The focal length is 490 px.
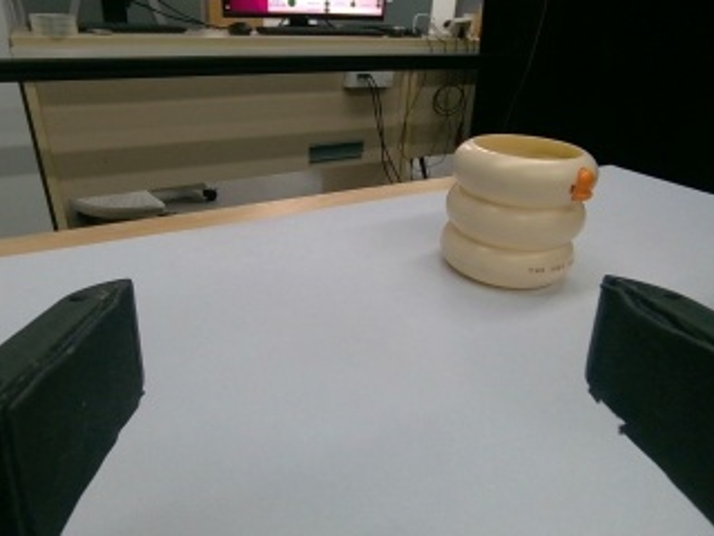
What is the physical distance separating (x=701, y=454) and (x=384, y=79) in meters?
1.705

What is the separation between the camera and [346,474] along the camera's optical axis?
0.216 metres

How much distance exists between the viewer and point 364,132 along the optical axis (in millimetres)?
1706

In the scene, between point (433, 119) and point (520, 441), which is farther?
point (433, 119)

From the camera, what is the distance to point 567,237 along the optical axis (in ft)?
1.196

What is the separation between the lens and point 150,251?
0.401m

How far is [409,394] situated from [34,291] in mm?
274

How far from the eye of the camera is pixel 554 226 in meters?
0.353

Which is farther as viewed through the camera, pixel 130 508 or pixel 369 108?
pixel 369 108

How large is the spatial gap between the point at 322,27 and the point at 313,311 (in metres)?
1.634

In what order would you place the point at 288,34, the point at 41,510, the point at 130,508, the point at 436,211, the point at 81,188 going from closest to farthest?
1. the point at 41,510
2. the point at 130,508
3. the point at 436,211
4. the point at 81,188
5. the point at 288,34

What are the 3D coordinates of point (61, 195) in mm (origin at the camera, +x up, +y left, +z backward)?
(206, 836, -1294)

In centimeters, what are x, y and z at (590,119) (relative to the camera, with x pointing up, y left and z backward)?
(46.3, -72.2, -157.3)

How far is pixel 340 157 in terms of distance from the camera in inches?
67.10

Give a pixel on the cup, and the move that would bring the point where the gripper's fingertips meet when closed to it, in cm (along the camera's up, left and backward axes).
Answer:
[516, 208], offset (4.9, -11.1, -23.5)

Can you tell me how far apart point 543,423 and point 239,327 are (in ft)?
0.605

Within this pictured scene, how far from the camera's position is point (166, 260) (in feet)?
1.268

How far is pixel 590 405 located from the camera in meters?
0.270
